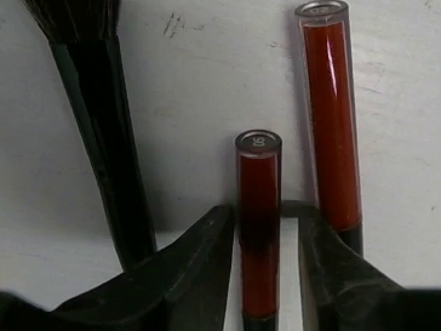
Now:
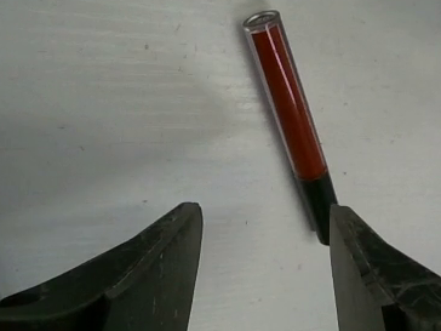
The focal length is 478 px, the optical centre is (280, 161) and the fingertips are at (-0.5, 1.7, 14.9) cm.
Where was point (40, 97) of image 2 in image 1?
[260, 3]
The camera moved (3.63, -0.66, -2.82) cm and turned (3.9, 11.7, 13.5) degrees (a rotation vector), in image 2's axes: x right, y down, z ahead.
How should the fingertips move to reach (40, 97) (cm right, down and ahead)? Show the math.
Same point in image 1: (260, 3)
Lens distortion: small
Without the rotation = (260, 3) rotated by (-3.9, -11.7, -13.5) degrees = (128, 54)
Shift in x = 128 - 40 = 88 px
Pixels from centre = 128 - 280 = -152 px
Depth = (focal length * move right - pixels from centre * move ahead) / shift = (478 * 3.63 - (-152) * (-2.82)) / 88 = (1735.14 - 428.64) / 88 = 1306.5 / 88 = 14.8 cm
Right of the camera = (x - centre x) * depth / focal length = (40 - 280) * 14.8 / 478 = -7.4 cm
Down from the camera = (y - centre y) * depth / focal length = (97 - 161) * 14.8 / 478 = -2.0 cm
From the fingertips = (right, down, depth) - fingertips = (-7.4, -2.0, 14.8) - (-0.5, 1.7, 14.9) = (-6.9, -3.7, -0.1) cm
Between the fingers? no
